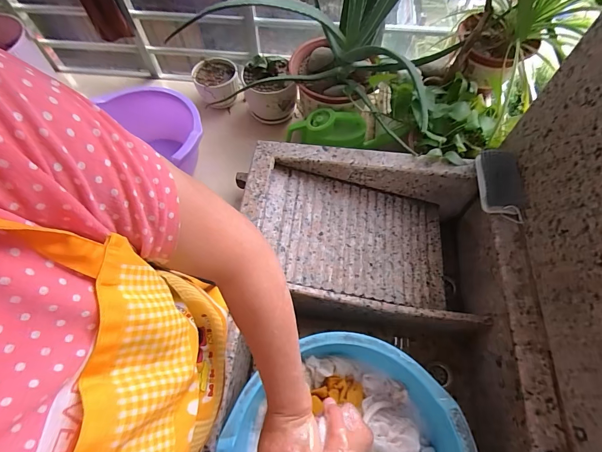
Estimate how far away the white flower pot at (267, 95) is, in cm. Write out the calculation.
Edge pixels: (270, 56), (270, 124)
Physical size ~ 21.3 cm
Size in pixels = 124 - 56 = 68 px
Focal length ~ 330 px
Distance = focal length * physical size / size in pixels = 330 * 21.3 / 68 = 103.4 cm
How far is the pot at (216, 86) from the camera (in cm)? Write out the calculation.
Edge pixels: (216, 57), (216, 108)
Physical size ~ 16.9 cm
Size in pixels = 108 - 57 = 51 px
Distance = focal length * physical size / size in pixels = 330 * 16.9 / 51 = 109.4 cm
